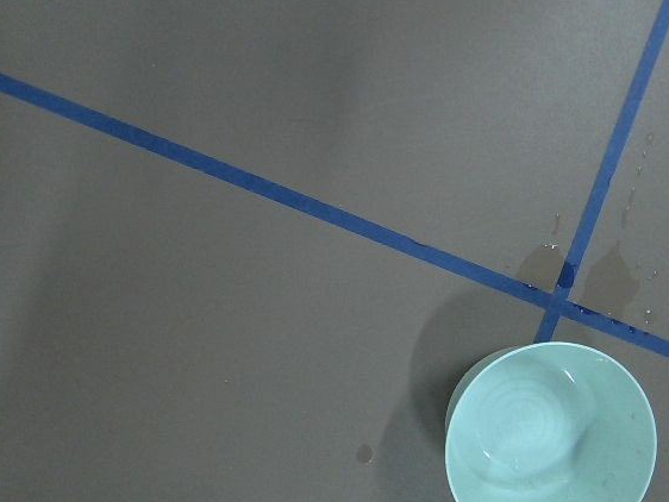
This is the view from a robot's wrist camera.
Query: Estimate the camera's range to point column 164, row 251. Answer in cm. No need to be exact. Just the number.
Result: 33
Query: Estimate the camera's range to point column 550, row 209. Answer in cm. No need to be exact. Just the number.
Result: 34
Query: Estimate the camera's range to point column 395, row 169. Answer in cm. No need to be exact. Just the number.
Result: 33
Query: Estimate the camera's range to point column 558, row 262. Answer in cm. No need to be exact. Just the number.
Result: 34
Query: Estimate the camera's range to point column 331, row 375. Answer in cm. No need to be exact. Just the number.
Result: 34
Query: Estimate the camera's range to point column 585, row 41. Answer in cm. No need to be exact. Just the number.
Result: 34
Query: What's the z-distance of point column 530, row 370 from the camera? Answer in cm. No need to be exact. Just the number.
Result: 33
